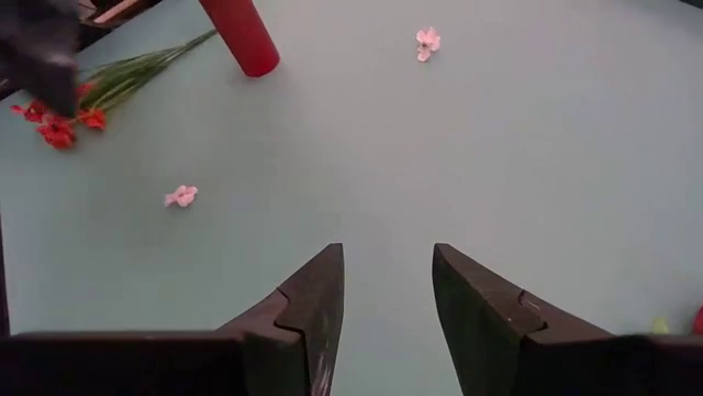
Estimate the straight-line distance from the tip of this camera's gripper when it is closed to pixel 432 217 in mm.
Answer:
204

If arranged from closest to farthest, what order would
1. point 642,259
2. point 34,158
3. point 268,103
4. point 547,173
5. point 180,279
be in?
1. point 642,259
2. point 547,173
3. point 180,279
4. point 268,103
5. point 34,158

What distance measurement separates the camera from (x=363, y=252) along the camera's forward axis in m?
0.31

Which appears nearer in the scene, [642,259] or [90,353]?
[90,353]

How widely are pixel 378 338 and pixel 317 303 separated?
0.727 ft

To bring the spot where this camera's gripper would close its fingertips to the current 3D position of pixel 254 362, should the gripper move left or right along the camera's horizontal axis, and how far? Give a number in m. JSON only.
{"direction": "left", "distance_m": 0.022}

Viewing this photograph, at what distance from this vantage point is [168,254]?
354mm

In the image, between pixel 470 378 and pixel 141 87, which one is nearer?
pixel 470 378

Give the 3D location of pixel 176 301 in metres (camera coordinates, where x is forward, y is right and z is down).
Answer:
(0.327, -0.168, 0.095)

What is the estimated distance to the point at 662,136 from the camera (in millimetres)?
289

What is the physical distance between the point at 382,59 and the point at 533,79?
164 mm

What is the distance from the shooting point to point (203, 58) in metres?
0.50

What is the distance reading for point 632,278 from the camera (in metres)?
0.25

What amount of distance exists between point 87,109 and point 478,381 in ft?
1.92

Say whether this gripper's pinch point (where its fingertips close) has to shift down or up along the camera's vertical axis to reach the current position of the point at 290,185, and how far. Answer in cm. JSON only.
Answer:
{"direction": "up", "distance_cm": 3.3}

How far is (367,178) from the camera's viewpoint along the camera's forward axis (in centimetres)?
34.1

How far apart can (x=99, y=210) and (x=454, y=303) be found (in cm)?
45.3

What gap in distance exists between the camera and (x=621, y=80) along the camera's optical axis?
12.74 inches

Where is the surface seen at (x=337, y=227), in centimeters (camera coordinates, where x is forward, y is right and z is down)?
(32.4, -1.8, 2.5)

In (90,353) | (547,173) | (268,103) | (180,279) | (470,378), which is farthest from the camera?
(268,103)

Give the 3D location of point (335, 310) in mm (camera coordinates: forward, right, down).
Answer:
(86, -5, 27)

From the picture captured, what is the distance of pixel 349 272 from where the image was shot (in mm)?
301

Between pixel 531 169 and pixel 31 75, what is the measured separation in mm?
370

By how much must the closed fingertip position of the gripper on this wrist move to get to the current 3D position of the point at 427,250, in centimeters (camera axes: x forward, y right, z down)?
(18.4, 4.8, 2.3)

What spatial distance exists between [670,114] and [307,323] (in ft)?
1.22

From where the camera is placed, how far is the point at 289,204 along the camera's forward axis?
1.143ft

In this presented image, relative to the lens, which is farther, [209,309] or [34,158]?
[34,158]
